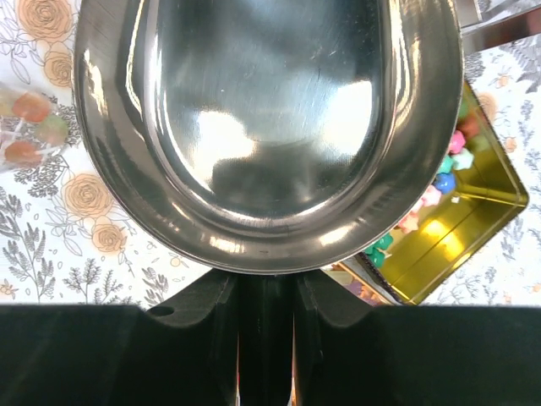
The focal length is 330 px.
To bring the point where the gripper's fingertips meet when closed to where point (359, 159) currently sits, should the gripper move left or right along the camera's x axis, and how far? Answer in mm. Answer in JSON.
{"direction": "right", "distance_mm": 35}

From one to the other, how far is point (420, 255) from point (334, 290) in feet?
1.08

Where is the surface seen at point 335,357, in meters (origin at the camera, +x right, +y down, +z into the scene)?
(0.010, 0.023, 0.051)

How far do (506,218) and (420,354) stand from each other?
378 mm

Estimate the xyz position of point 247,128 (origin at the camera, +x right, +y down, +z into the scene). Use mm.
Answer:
(-9, -30, 128)

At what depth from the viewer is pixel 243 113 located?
128mm

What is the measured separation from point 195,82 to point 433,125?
0.284 ft

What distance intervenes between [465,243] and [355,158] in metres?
0.29

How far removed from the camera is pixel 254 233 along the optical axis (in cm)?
11.8

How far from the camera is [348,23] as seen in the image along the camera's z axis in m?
0.12

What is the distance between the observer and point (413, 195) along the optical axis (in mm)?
105

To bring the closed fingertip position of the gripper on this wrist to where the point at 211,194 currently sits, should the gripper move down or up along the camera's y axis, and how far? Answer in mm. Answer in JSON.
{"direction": "up", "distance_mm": 24}

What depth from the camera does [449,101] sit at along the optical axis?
106mm

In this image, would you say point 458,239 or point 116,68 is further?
point 458,239

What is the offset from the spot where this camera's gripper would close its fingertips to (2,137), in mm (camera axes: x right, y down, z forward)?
(-204, -72, 103)

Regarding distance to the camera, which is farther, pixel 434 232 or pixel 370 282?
pixel 434 232

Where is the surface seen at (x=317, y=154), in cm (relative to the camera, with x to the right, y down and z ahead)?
(1.8, -2.0, 12.7)

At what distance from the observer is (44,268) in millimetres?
296

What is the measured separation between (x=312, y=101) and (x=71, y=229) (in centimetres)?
26.3

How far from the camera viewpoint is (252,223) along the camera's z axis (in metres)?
0.12

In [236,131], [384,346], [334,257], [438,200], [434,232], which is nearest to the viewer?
[384,346]

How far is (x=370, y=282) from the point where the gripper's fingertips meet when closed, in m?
0.20

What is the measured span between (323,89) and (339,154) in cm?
2.6

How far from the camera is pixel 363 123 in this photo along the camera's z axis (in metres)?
0.13

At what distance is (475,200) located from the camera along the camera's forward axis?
378 millimetres

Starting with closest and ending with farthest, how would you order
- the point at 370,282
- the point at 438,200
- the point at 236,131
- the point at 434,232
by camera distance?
the point at 236,131 → the point at 370,282 → the point at 438,200 → the point at 434,232
